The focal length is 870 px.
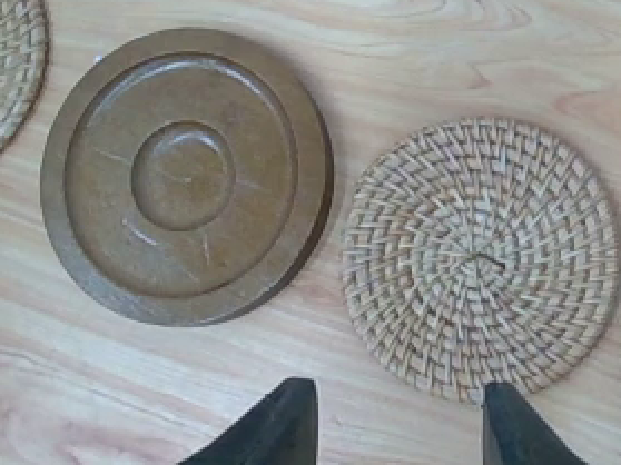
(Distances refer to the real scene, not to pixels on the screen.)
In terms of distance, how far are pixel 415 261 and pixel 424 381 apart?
42 mm

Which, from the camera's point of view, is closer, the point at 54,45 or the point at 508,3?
the point at 508,3

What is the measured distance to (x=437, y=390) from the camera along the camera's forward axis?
29.2 centimetres

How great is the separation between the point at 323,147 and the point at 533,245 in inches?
3.20

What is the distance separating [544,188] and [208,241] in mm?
121

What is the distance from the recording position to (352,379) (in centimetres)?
30.7

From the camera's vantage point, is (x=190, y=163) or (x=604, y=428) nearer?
(x=604, y=428)

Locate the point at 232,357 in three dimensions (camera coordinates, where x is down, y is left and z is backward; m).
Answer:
(0.046, 0.027, -0.320)

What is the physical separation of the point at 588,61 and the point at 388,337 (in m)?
0.120

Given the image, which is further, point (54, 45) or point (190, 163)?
point (54, 45)

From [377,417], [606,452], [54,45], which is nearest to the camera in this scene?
[606,452]

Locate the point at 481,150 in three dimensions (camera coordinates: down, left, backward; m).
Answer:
(-0.029, -0.060, -0.301)

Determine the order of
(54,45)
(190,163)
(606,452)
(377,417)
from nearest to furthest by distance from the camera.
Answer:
(606,452), (377,417), (190,163), (54,45)

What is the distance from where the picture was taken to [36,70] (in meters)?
0.354

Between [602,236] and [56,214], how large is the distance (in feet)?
0.650

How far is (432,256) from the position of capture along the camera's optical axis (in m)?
0.299

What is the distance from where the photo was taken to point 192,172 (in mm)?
329

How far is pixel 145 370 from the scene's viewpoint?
329 mm

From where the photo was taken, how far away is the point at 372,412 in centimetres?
30.3

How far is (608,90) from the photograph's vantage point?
0.296 metres

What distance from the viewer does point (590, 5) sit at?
0.302 meters

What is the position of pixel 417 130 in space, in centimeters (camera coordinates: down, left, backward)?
(-3.7, -3.9, -31.3)

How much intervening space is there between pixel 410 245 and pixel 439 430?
65 millimetres
